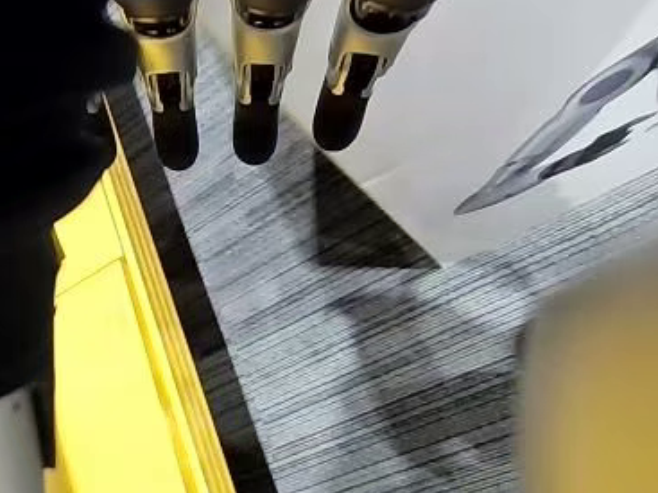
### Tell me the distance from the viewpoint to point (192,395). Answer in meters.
approx. 0.473m

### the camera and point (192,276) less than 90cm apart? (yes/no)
yes

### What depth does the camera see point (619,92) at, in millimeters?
approx. 306mm

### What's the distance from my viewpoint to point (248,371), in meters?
approx. 0.626m

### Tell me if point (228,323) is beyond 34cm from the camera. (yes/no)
yes

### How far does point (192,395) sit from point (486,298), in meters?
approx. 0.295m

